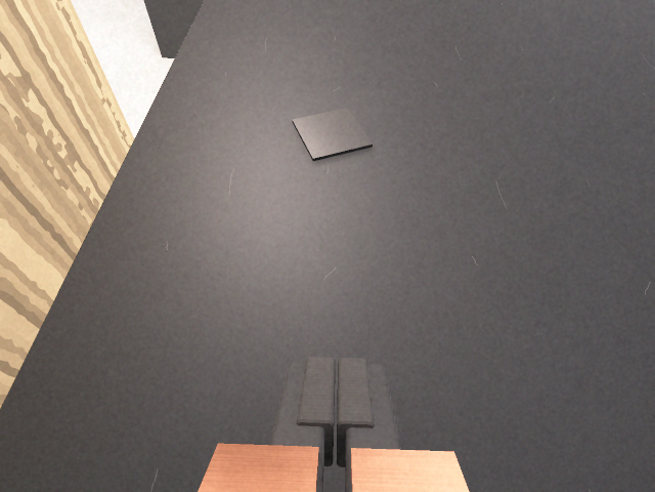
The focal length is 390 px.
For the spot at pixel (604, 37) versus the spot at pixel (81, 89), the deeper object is the spot at pixel (81, 89).
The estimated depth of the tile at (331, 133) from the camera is 35.9 cm.
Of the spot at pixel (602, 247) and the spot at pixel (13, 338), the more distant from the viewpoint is the spot at pixel (13, 338).
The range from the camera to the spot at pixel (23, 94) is 64.0 cm.
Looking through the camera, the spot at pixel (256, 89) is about 40.1 cm away.
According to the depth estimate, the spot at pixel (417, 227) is 30.2 cm from the camera.
